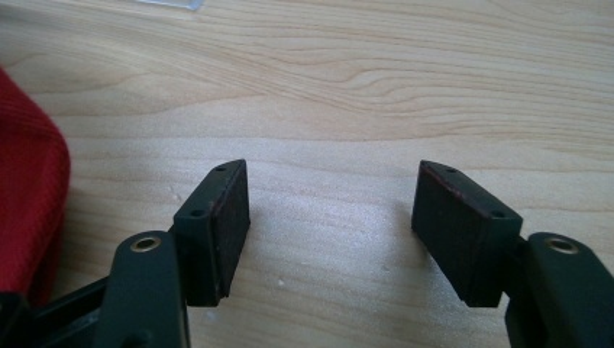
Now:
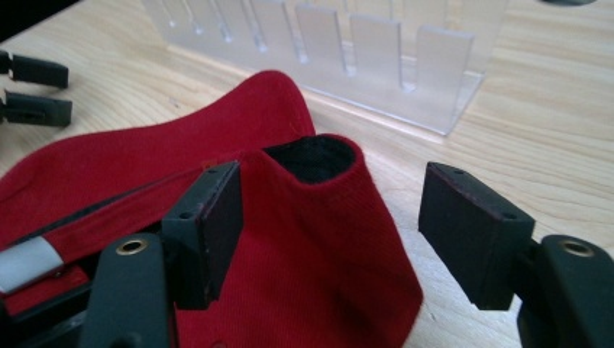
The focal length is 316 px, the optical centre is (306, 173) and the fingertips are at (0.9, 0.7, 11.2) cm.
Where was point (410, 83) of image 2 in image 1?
out of view
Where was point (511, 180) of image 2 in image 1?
[263, 40]
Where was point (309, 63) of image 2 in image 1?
out of view
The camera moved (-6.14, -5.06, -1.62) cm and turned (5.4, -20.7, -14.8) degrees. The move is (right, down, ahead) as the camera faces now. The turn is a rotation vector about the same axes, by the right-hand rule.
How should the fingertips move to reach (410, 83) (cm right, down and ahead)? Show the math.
Match in image 1: out of view, so can't triangulate
Depth ≈ 18.1 cm
Right of the camera = (x - centre x) × depth / focal length = (410 - 306) × 18.1 / 316 = 6.0 cm
Down from the camera = (y - centre y) × depth / focal length = (83 - 173) × 18.1 / 316 = -5.2 cm
From the fingertips = (right, down, depth) - fingertips = (6.0, -5.2, 18.1) - (0.9, 0.7, 11.2) = (5.1, -5.9, 6.9) cm
Between the fingers? no
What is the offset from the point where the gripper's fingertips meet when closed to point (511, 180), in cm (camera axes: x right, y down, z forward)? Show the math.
Match in image 1: (263, 40)
Lens distortion: small
With the camera's turn undone = (263, 40) rotated by (-5.4, 20.7, 14.8) degrees = (409, 78)
Shift in x = 409 - 511 = -102 px
Pixels from centre = 409 - 306 = 103 px
Depth = (focal length × move right - pixels from centre × move ahead) / shift = (316 × (-6.14) - 103 × (-1.62)) / (-102) = (-1940.24 - (-166.86)) / (-102) = -1773.38 / (-102) = 17.4 cm
Right of the camera = (x - centre x) × depth / focal length = (511 - 306) × 17.4 / 316 = 11.3 cm
Down from the camera = (y - centre y) × depth / focal length = (180 - 173) × 17.4 / 316 = 0.4 cm
From the fingertips = (right, down, depth) - fingertips = (11.3, 0.4, 17.4) - (0.9, 0.7, 11.2) = (10.4, -0.3, 6.2) cm
Between the fingers? no
